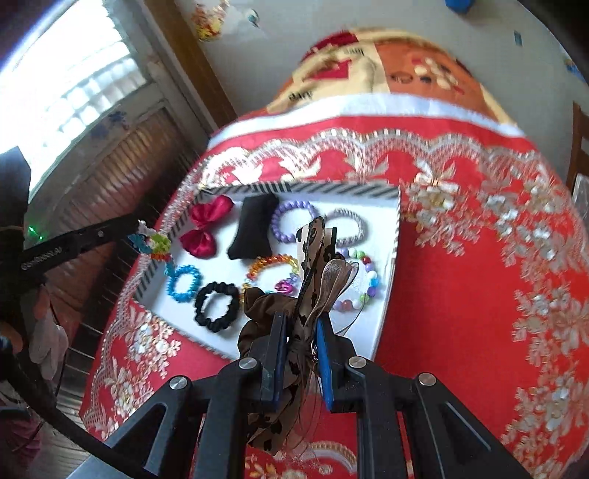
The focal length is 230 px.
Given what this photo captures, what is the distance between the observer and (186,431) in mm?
50

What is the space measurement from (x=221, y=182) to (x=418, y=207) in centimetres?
36.1

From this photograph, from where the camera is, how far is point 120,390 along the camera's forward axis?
0.780 ft

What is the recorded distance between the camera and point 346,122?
33.0cm

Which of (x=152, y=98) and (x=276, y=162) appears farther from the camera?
(x=152, y=98)

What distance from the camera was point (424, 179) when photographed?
0.897 ft

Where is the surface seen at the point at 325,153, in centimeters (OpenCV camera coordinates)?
(4.7, -17.4, 33.6)

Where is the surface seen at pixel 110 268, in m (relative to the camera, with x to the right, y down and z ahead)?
(-0.470, 0.016, 0.434)

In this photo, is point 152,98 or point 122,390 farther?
point 152,98

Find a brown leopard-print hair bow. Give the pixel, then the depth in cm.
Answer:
(317, 250), 12.3 cm

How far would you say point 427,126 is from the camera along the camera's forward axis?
279 millimetres

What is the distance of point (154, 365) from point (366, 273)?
0.301 metres

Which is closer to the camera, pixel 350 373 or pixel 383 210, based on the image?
pixel 350 373

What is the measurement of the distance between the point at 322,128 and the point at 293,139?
58mm

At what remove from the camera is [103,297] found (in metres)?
0.411

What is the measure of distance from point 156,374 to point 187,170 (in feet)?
2.058

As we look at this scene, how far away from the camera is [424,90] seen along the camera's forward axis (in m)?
0.282

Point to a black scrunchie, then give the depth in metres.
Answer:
[206, 295], 0.277 metres

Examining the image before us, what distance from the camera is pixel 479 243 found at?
0.658 ft
